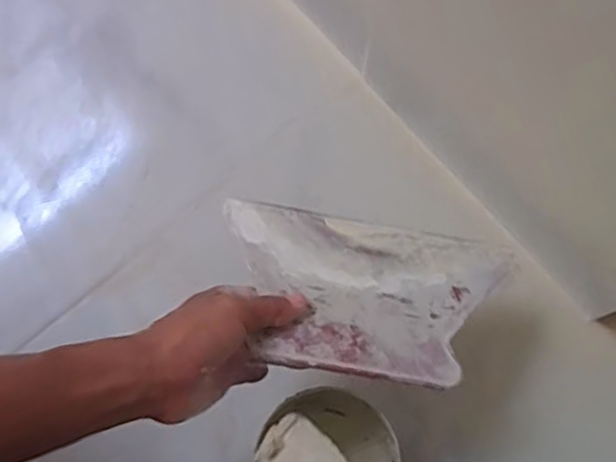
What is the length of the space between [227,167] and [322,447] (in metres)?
0.283

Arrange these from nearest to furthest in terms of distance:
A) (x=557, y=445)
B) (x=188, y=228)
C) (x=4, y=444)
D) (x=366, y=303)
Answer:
(x=4, y=444) → (x=366, y=303) → (x=557, y=445) → (x=188, y=228)

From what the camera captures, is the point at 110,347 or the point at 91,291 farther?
the point at 91,291

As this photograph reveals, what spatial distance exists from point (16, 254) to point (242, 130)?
0.741ft

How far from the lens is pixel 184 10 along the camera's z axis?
648 mm

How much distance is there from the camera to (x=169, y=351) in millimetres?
407

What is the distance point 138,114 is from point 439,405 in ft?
1.235

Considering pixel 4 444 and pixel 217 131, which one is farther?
pixel 217 131

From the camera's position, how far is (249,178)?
2.084 feet

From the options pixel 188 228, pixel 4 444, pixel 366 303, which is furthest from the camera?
pixel 188 228

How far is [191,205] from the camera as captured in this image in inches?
24.93

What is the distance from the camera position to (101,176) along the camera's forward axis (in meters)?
0.631

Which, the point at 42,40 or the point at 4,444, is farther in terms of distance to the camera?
the point at 42,40

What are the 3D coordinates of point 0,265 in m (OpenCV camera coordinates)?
(-0.267, 0.030, 0.613)

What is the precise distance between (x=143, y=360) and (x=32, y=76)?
0.359m

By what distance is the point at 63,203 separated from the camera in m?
0.626

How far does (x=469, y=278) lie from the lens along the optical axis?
497 mm

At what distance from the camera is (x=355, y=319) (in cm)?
46.8

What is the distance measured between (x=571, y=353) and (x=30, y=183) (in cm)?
49.9

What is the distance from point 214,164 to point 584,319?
0.358 metres

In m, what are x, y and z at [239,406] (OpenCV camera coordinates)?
(-0.058, 0.149, 0.586)

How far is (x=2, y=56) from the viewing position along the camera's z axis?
65.2 centimetres

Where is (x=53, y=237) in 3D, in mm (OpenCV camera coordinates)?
(-226, 6, 623)
